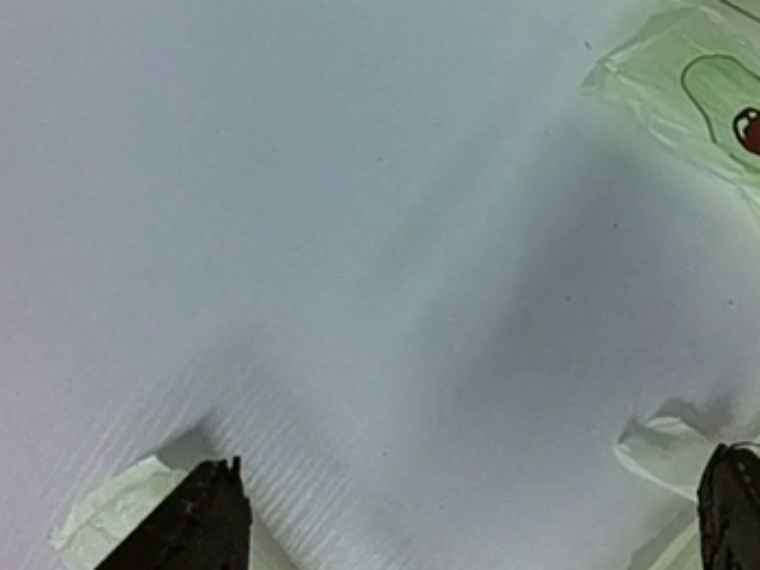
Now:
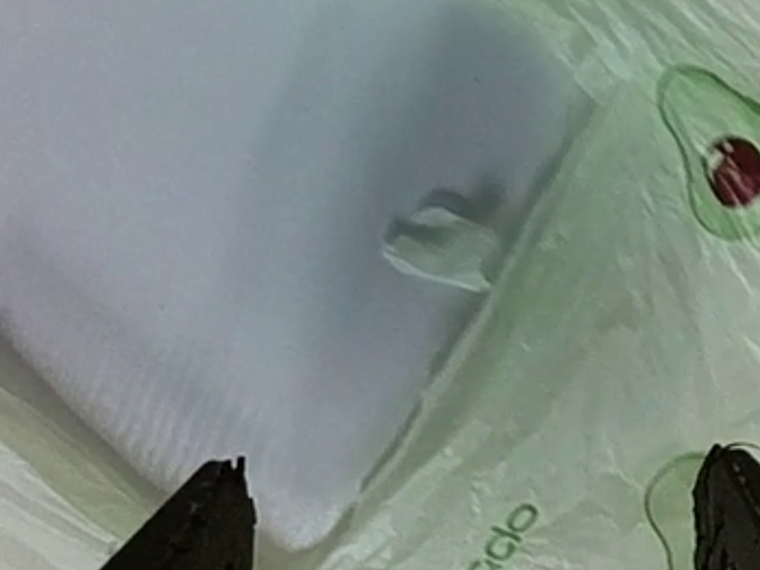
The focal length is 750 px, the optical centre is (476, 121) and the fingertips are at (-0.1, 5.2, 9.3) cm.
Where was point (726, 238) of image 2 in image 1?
out of view
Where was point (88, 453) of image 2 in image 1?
out of view
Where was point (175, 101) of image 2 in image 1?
[437, 258]
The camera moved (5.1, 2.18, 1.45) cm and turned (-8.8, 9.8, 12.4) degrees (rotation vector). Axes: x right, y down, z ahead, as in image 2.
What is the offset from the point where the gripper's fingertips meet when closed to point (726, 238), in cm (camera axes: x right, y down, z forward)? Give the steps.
Match in image 1: out of view, so can't triangulate
Depth by eye ≈ 23.1 cm
Right of the camera ≈ 8.0 cm
Down from the camera ≈ 3.8 cm
From the fingertips = (right, down, depth) − fingertips = (8.0, 3.8, 23.1) − (-0.1, 5.2, 9.3) = (8.1, -1.4, 13.8) cm
Between the fingers? no
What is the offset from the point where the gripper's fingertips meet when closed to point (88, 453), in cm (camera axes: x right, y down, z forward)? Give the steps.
Match in image 1: out of view, so can't triangulate
Depth by eye ≈ 19.6 cm
Right of the camera ≈ -12.1 cm
Down from the camera ≈ 10.4 cm
From the fingertips = (right, down, depth) − fingertips = (-12.1, 10.4, 19.6) − (-0.1, 5.2, 9.3) = (-12.0, 5.2, 10.3) cm
Between the fingers? no
